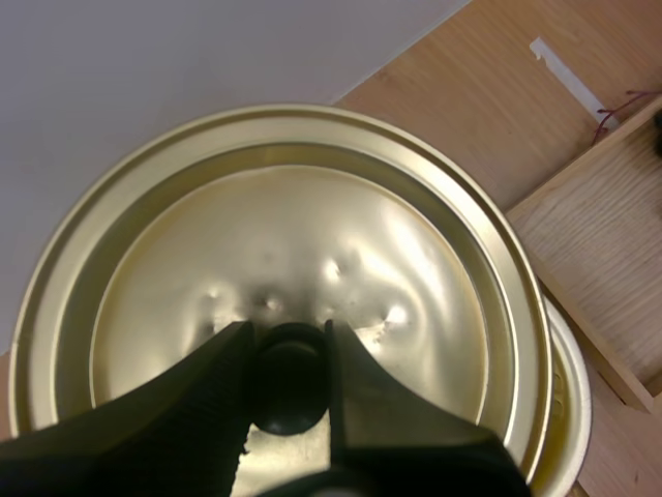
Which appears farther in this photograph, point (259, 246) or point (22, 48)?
point (22, 48)

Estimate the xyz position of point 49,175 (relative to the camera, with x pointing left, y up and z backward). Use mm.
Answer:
(228, 57, -314)

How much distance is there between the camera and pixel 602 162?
29.5cm

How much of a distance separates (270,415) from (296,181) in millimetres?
82

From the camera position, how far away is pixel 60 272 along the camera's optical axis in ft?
0.447

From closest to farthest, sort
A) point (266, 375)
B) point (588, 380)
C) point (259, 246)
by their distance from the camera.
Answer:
1. point (266, 375)
2. point (259, 246)
3. point (588, 380)

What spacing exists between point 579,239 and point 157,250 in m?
0.280

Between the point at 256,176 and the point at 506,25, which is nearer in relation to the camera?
the point at 256,176

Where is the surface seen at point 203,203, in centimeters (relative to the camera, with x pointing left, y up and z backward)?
(5.0, 1.6, -14.9)

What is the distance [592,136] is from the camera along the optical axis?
12.06 inches

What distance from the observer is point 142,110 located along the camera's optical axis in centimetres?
31.8

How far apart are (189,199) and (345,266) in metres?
0.063

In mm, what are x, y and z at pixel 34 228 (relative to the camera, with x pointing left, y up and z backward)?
(235, 15, -308)

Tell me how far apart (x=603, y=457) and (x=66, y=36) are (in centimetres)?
52.4

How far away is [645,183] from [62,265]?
36.1 centimetres

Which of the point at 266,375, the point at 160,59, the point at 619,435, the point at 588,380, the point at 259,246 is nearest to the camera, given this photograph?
the point at 266,375

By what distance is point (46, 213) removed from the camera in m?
0.310

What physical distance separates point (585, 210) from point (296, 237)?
9.58 inches

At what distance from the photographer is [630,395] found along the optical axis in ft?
0.877

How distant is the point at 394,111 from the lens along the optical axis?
31.3 cm

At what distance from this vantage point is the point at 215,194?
15.0 cm

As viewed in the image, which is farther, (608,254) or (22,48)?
(22,48)

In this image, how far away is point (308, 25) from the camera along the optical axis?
321 mm
